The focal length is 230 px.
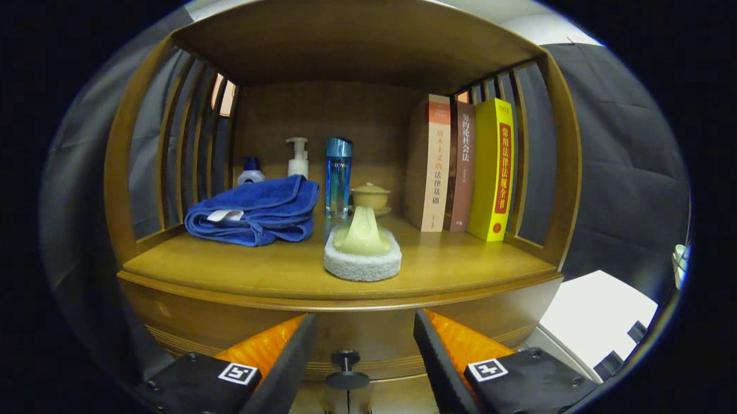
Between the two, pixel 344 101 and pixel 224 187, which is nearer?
pixel 224 187

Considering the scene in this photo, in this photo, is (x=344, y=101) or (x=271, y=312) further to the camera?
(x=344, y=101)

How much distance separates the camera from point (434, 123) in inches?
13.81

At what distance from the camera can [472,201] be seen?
381 mm

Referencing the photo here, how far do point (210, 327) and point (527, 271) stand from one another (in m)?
0.350

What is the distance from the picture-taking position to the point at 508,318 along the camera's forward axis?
7.36 inches

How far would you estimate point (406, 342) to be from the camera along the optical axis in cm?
16.5

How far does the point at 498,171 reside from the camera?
12.33 inches

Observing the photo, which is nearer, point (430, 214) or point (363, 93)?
point (430, 214)

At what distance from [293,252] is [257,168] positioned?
1.000ft

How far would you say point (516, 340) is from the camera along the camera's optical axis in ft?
0.645

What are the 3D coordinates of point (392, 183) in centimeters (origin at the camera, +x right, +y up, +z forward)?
(5.7, 6.5, 53.3)

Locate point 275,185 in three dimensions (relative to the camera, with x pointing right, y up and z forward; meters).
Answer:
(-0.140, 0.040, 0.321)

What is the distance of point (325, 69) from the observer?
40.8 centimetres

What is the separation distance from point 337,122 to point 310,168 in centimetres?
14.3

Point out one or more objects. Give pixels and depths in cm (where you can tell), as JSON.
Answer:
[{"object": "countertop", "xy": [272, 267], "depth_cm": 20.4}, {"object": "blue towel", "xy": [255, 212], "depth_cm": 27.0}, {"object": "drawer knob", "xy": [346, 370]}]

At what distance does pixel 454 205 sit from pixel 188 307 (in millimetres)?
417

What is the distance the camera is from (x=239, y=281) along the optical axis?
16.7 cm
